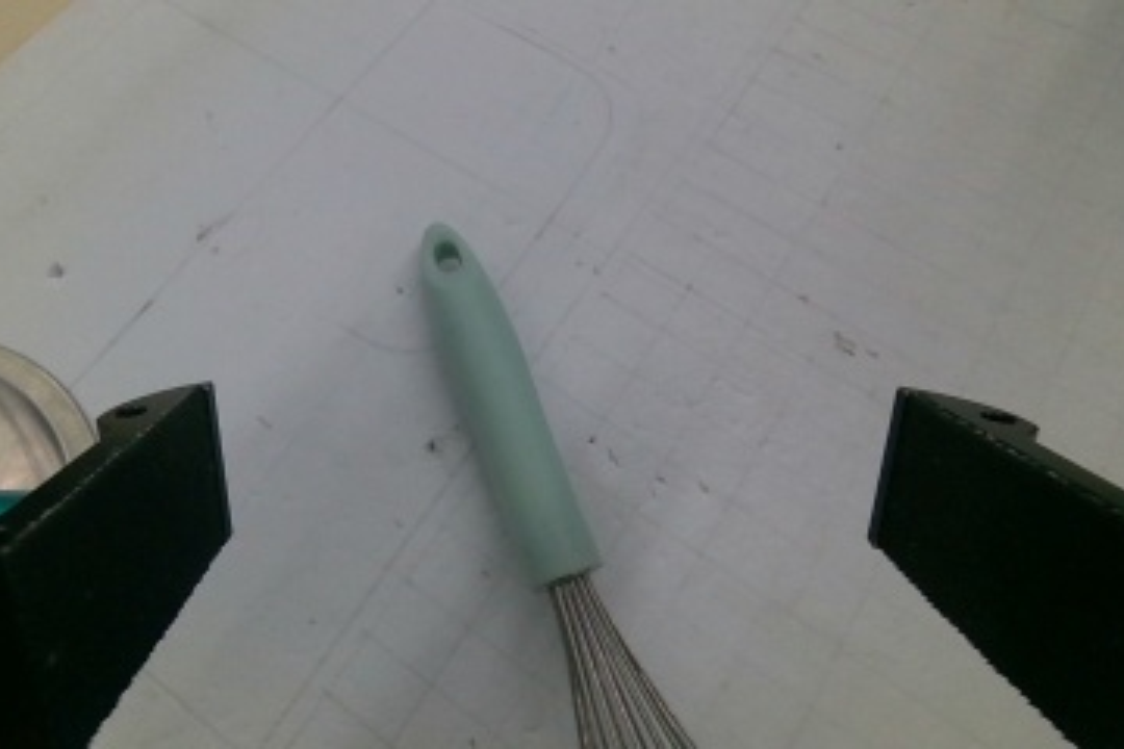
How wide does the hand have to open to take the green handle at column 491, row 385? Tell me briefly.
It's about 2.3 cm across.
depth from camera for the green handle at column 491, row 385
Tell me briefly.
Maybe 20.8 cm.
